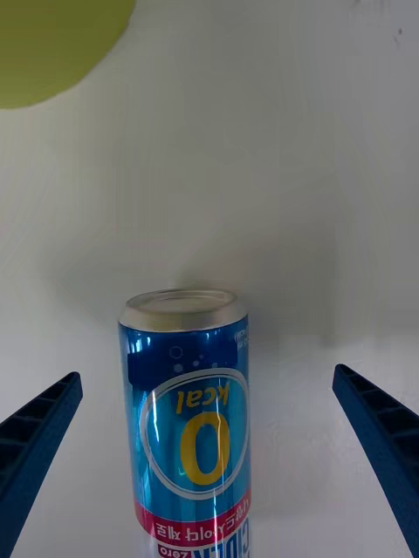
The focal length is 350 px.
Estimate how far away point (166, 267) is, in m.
0.17
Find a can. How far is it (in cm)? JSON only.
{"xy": [185, 372], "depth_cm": 11.7}
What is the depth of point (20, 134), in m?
0.17
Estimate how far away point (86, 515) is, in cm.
20.1
